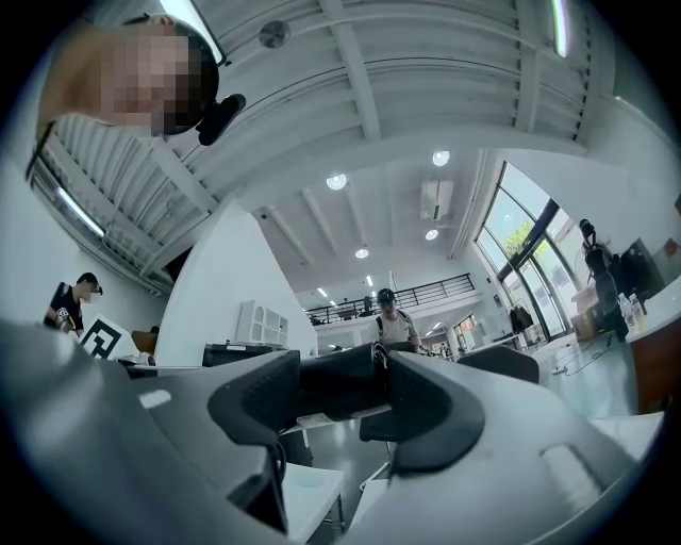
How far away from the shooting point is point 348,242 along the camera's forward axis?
22.922 ft

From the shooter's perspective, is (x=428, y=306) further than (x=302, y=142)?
Yes

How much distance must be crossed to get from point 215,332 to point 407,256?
23.991ft

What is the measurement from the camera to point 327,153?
4.041ft

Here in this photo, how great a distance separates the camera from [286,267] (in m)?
7.770

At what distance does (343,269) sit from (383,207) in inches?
132.22

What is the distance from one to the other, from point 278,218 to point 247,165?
446.4cm

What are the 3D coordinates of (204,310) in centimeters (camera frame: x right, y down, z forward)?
(-92.1, 26.0, 87.9)

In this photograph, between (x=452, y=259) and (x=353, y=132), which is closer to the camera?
(x=353, y=132)

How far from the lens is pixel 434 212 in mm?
4588

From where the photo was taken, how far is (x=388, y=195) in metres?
4.980

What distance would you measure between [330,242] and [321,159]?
5.618 m

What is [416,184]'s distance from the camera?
4.607 m

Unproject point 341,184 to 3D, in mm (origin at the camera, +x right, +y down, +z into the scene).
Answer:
(7, -2323, 3945)

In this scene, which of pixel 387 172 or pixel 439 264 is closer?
pixel 387 172

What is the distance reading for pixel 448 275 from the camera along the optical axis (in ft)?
20.521

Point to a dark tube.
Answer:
(334,389)

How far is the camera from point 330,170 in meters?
1.276
